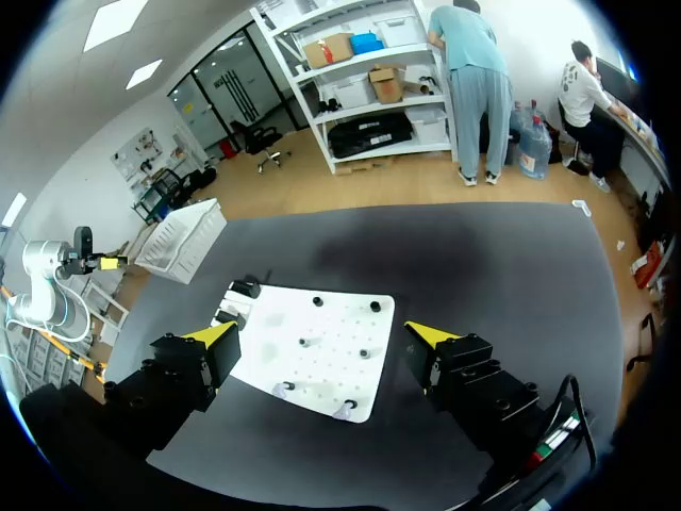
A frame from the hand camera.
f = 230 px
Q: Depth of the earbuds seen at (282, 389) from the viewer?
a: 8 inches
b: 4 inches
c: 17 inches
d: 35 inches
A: a
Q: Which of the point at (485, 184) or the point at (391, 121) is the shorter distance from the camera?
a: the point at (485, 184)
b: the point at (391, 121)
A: a
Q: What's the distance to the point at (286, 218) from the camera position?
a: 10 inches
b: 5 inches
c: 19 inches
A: c
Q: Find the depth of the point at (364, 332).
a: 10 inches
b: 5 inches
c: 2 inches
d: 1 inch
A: a
